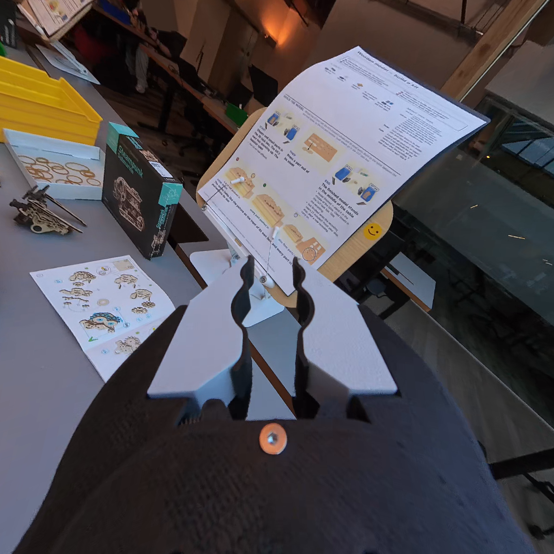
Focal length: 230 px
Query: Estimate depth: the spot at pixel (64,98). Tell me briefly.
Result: 24.5 in.
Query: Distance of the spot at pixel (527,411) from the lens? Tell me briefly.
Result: The spot at pixel (527,411) sits about 116.3 in away.
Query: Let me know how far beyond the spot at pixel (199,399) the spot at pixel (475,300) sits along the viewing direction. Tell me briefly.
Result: Looks like 157.1 in.
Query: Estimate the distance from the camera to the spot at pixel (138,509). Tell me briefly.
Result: Depth: 1.6 in.
